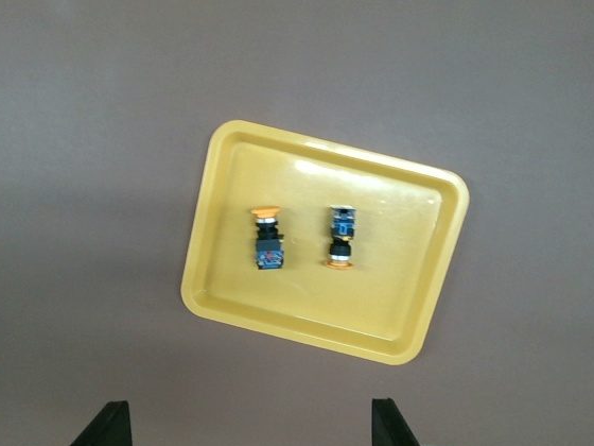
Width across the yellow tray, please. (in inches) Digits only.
13.2
